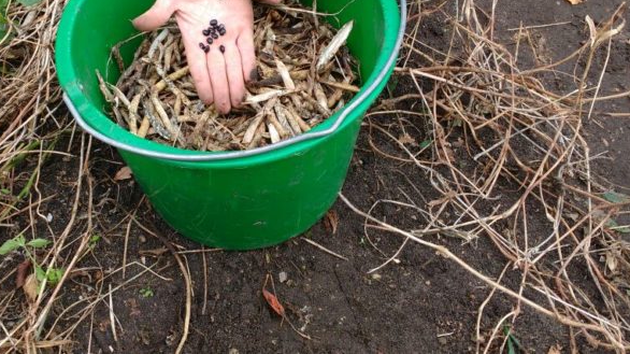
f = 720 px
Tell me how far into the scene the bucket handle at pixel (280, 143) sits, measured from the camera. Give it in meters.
0.638 m from the camera.
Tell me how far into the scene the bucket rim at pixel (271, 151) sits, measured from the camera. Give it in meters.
0.651 m from the camera.
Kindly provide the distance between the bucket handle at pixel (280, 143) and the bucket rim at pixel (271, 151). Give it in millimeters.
Straight line: 16 mm.
